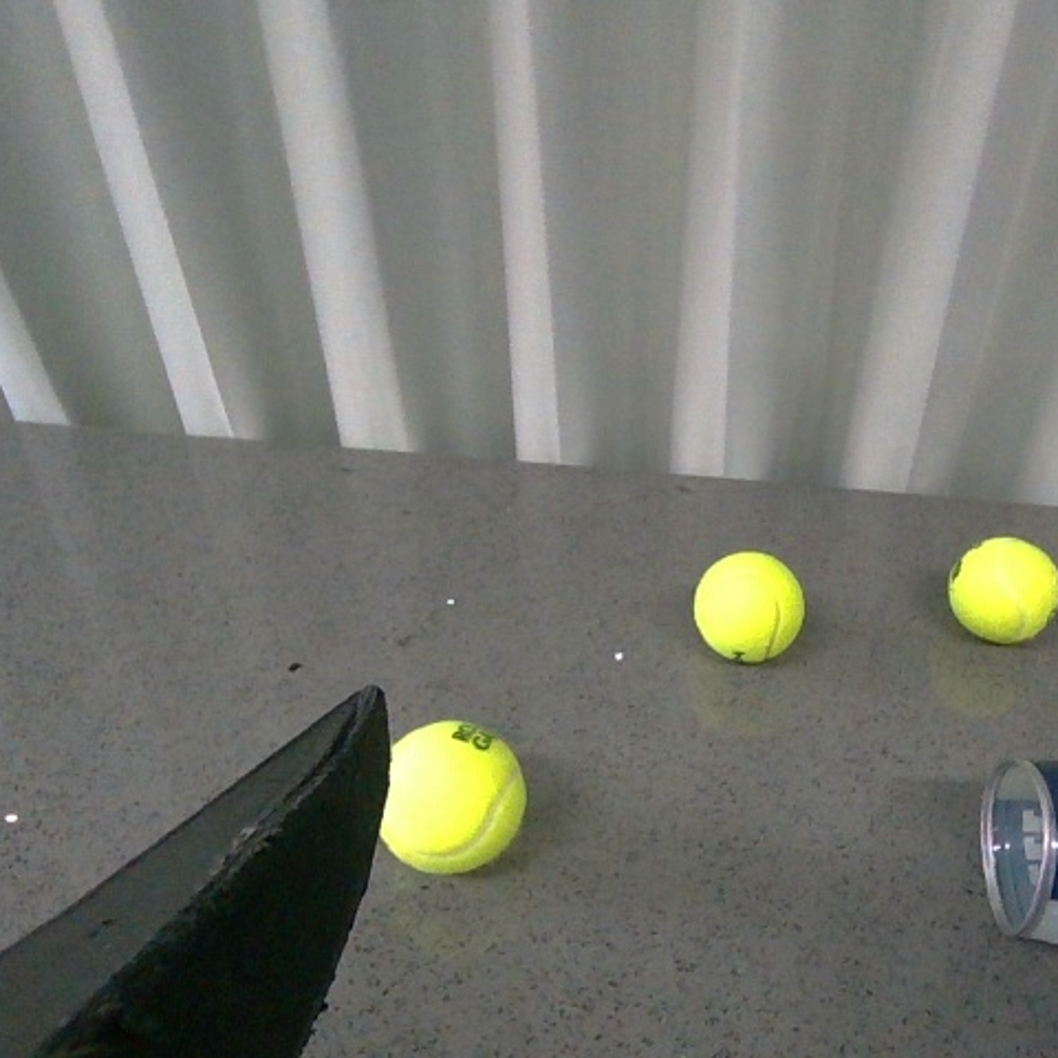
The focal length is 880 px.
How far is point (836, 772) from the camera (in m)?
0.474
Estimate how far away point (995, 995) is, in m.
0.369
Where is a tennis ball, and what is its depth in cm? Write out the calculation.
Position in the image: (452, 814)
Edges: (444, 874), (466, 724)
Apparent size = √((466 - 444)² + (874 - 724)²) = 152 px
Physical size ≈ 6.6 cm
Depth = focal length · physical size / apparent size = 880 · 6.6 / 152 = 38.2 cm
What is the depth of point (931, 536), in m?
0.698
